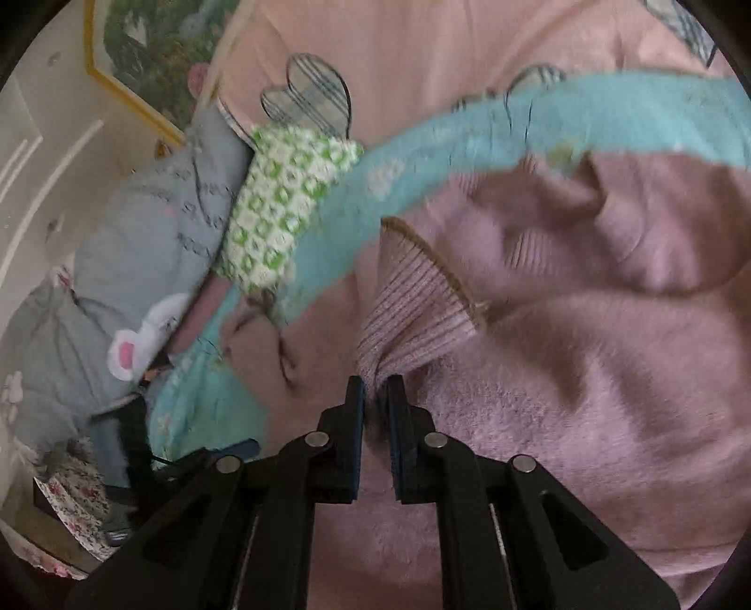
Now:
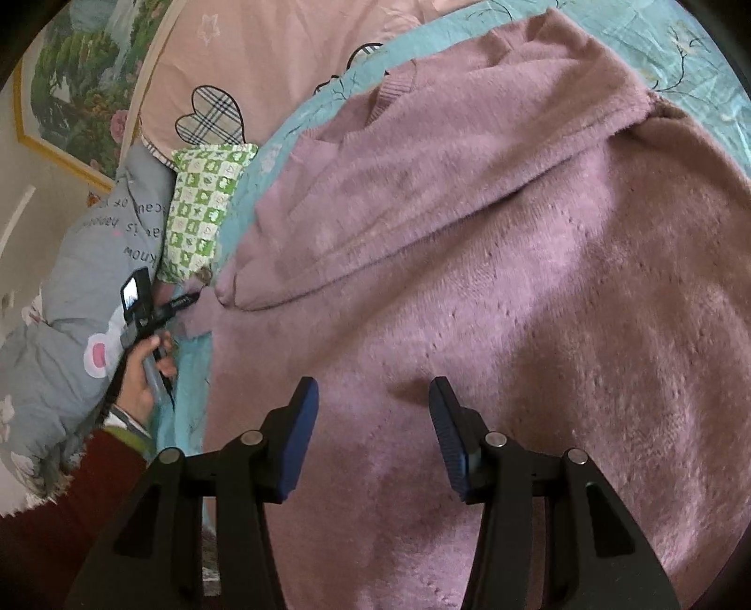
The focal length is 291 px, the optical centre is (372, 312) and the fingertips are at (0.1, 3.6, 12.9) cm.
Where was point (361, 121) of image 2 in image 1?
[549, 217]
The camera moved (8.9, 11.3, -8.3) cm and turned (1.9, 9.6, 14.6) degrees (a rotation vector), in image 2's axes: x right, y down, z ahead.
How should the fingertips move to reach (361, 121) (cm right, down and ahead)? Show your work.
Same point in image 1: (549, 217)
Lens distortion: too large to triangulate
Depth ≈ 24.6 cm
Right of the camera ≈ -1.1 cm
Down from the camera ≈ -19.1 cm
Offset = (right, down, depth) - fingertips = (-1.1, -19.1, 24.6) - (0.1, 3.6, 12.9) = (-1.2, -22.7, 11.7) cm
Would closing now pinch that exact spot? no
